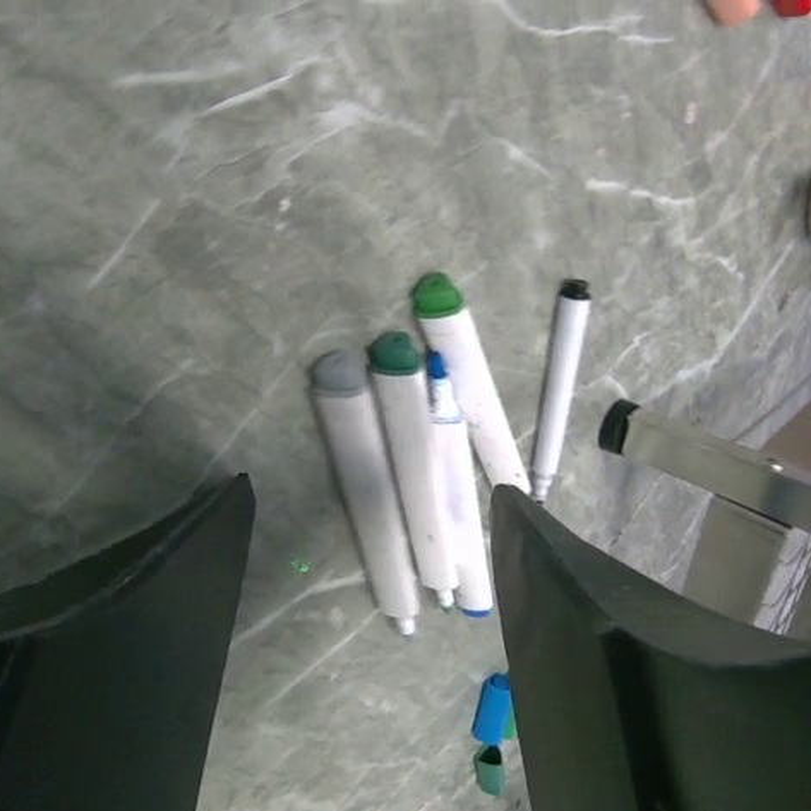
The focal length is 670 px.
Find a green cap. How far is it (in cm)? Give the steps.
Location: (439, 299)
Opposite edges: (414, 295), (462, 295)
Size in pixels = 462 - 414 = 48 px
Actual size ≈ 1.2 cm
Depth = focal length · actual size / size in pixels = 670 · 1.2 / 48 = 16.8 cm
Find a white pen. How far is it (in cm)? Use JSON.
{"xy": [573, 307], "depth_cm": 21.9}
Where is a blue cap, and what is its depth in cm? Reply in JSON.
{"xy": [436, 360], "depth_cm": 18.2}
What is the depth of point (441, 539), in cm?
20.6
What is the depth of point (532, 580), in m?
0.107
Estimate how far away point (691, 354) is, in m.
0.323
